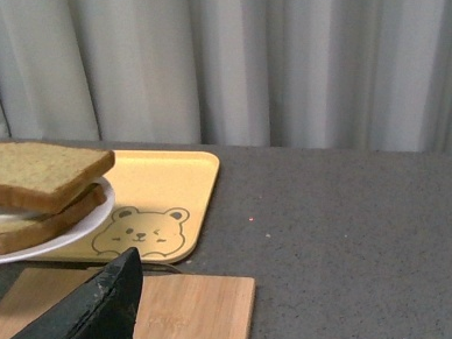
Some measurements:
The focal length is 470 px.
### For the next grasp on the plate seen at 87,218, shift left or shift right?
left

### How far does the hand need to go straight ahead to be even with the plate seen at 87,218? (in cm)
27.5 centimetres

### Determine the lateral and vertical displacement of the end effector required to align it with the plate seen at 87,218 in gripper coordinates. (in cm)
left by 19.6 centimetres; down by 20.2 centimetres

